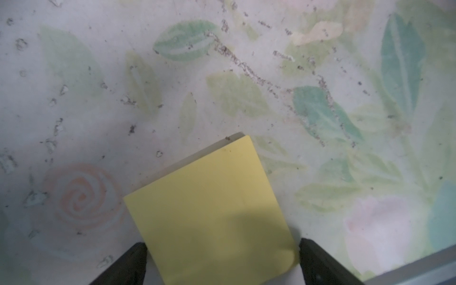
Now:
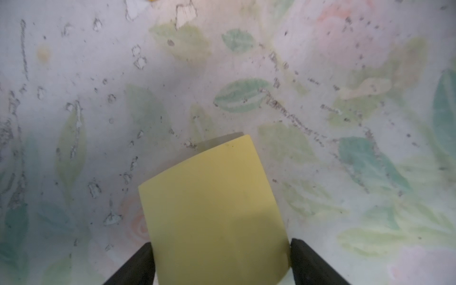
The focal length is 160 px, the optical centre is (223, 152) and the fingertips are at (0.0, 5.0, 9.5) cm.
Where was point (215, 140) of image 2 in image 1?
[158, 95]
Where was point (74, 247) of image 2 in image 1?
out of view
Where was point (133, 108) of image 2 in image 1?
[52, 56]
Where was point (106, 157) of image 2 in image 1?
[20, 121]
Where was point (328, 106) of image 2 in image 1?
[280, 53]
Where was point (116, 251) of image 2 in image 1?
[44, 237]
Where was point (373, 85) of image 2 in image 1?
[325, 29]
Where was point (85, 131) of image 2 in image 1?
out of view
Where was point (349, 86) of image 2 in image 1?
[301, 30]
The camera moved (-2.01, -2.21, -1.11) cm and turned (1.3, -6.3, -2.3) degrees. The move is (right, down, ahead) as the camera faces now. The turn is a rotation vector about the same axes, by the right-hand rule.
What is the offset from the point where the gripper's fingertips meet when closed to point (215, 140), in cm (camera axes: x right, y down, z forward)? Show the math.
Match in image 1: (158, 95)
Lens distortion: small
Without the rotation = (158, 95) rotated by (-1.3, 6.3, 2.3) degrees = (180, 99)
Disparity in y = 99 - 140 = -41 px
Pixels from centre = 99 - 152 = -53 px
Depth = (focal length * move down - pixels from centre * move ahead) / disparity = (160 * (-2.21) - (-53) * (-1.11)) / (-41) = (-353.6 - 58.83) / (-41) = -412.43 / (-41) = 10.1 cm
Right of the camera = (x - centre x) * depth / focal length = (215 - 223) * 10.1 / 160 = -0.5 cm
Down from the camera = (y - centre y) * depth / focal length = (140 - 152) * 10.1 / 160 = -0.8 cm
From the fingertips = (right, down, depth) - fingertips = (-0.5, -0.8, 10.1) - (0.0, 5.0, 9.5) = (-0.5, -5.8, 0.6) cm
Between the fingers? no
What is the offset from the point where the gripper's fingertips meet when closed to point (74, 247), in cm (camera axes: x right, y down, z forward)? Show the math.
Match in image 1: out of view, so can't triangulate
Estimated depth ≈ 11.8 cm
Right of the camera ≈ -11.0 cm
Down from the camera ≈ 6.5 cm
From the fingertips = (right, down, depth) - fingertips = (-11.0, 6.5, 11.8) - (0.0, 5.0, 9.5) = (-11.0, 1.5, 2.3) cm
Between the fingers? no
